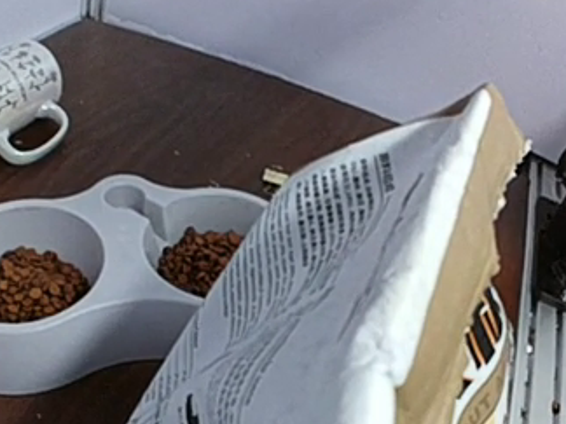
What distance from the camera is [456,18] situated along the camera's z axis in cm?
73.2

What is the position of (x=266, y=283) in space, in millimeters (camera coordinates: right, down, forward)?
(-8, 33, 269)

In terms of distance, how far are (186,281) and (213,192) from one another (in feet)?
0.28

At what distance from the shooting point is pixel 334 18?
0.80 metres

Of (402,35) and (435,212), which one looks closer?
(435,212)

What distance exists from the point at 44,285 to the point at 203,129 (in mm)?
306

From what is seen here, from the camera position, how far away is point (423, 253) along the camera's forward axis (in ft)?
0.45

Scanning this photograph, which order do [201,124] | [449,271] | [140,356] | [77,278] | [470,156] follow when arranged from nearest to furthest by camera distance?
[449,271], [470,156], [140,356], [77,278], [201,124]

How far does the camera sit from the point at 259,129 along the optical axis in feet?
2.27

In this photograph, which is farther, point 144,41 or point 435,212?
point 144,41

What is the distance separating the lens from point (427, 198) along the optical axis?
163mm

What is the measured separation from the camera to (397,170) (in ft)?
0.84

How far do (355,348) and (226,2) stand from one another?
811 millimetres

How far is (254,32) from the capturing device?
2.784 ft

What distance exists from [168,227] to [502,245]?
0.36 meters

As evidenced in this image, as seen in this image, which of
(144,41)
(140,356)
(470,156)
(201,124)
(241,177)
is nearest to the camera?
(470,156)

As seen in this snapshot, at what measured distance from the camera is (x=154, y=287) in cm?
39.8

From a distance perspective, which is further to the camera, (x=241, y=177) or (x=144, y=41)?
(x=144, y=41)

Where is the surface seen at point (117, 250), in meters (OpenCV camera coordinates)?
(-0.121, 0.026, 0.420)

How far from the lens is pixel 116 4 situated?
90.8 cm

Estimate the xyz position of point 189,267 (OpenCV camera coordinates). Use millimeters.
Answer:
(-74, 43, 459)

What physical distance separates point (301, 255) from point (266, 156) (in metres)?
0.39

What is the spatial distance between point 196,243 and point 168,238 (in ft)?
0.08
